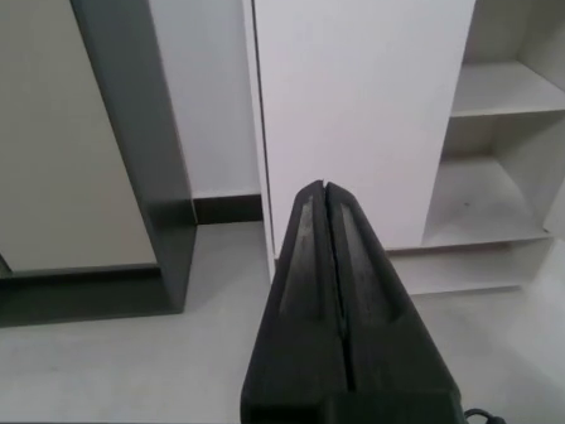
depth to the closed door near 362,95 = 54.5cm
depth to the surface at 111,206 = 63.2cm
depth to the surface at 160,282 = 82.2cm
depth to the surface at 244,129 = 86.5cm
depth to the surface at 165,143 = 77.4cm
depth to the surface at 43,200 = 61.4cm
